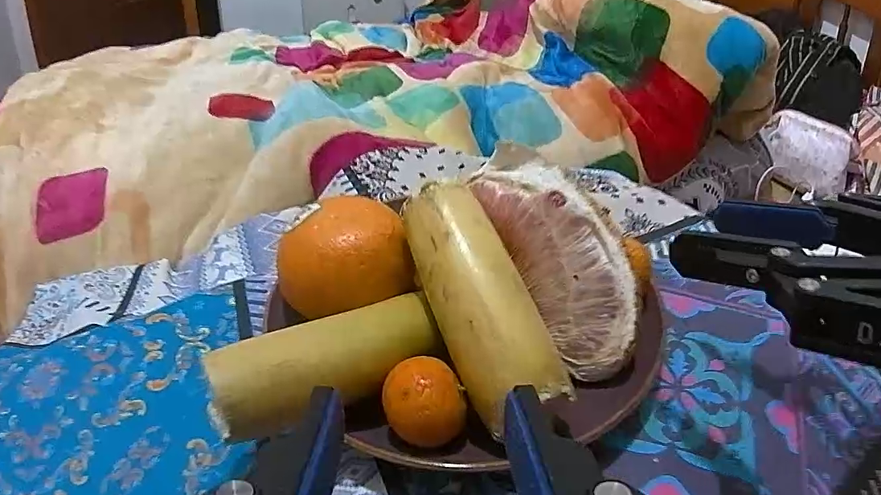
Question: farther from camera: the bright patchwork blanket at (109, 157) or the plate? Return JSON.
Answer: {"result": "bright patchwork blanket"}

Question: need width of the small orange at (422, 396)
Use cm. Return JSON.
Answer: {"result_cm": 2.8}

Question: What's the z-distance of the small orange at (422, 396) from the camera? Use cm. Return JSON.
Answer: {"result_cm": 16.5}

